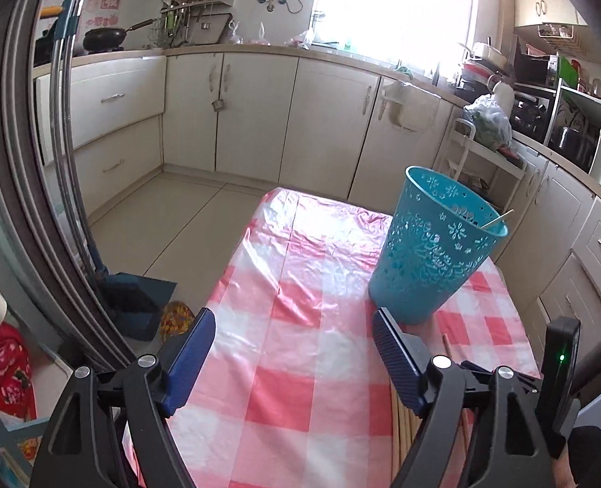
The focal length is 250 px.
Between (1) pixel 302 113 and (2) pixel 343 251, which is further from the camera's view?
(1) pixel 302 113

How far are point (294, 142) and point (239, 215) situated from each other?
44.0 centimetres

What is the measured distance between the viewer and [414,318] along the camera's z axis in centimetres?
26.8

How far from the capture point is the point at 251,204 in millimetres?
1227

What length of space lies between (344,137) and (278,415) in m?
1.129

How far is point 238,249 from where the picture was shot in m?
0.318

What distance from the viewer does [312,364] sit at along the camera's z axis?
22.0 centimetres

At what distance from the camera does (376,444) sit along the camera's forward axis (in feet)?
0.518

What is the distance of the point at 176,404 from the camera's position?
6.2 centimetres

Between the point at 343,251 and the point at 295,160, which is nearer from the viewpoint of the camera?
the point at 343,251

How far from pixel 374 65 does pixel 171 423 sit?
1.239 meters

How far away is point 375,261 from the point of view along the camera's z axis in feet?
1.198

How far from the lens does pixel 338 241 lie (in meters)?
0.382

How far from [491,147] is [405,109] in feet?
1.272

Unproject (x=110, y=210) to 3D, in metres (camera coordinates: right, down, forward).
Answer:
(-0.966, -0.175, 0.982)

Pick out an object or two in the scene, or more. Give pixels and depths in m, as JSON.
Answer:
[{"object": "cabinets", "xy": [253, 118], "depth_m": 1.082}, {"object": "floor", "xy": [153, 214], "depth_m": 1.028}]

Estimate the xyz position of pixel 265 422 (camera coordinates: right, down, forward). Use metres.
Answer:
(-0.027, 0.148, 0.165)

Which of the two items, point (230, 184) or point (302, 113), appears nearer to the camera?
point (302, 113)
